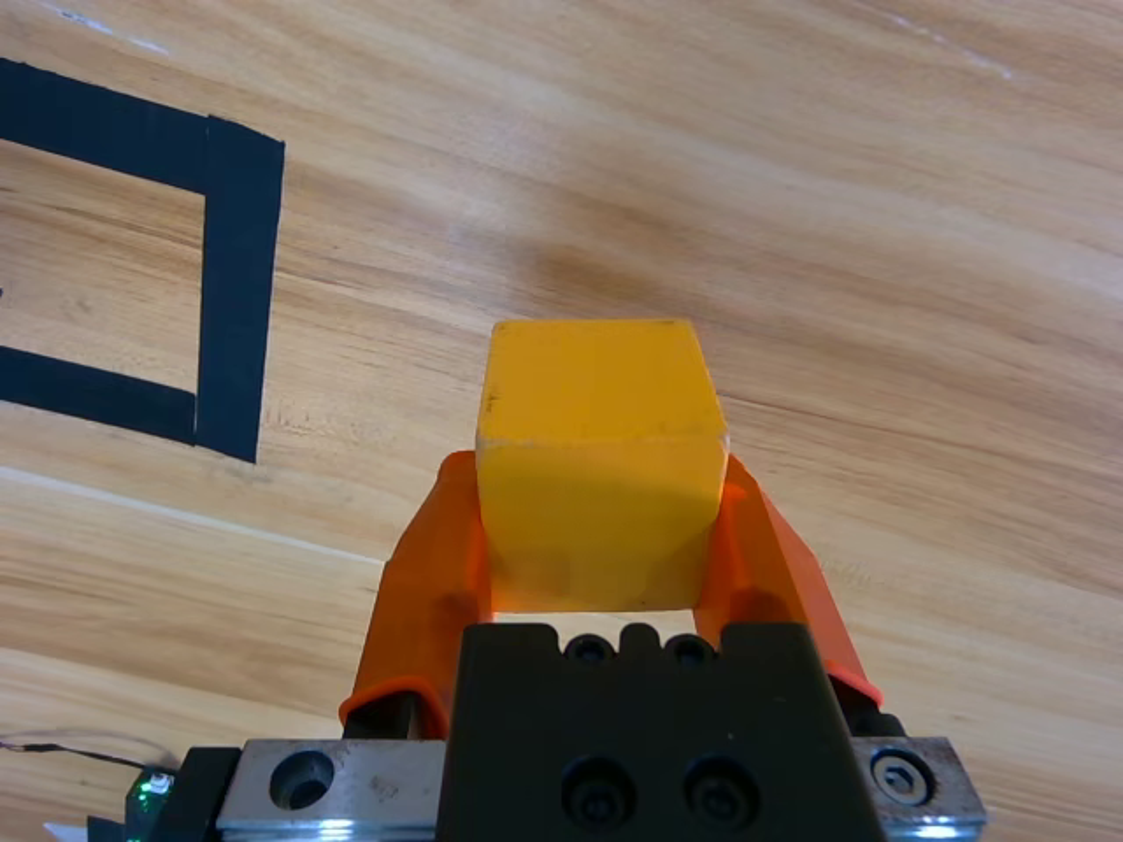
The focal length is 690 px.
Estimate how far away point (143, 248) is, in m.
0.191
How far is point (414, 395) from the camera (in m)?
0.211
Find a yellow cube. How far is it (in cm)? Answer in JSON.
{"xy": [602, 437], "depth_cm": 10.8}
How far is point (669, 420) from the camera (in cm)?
11.1
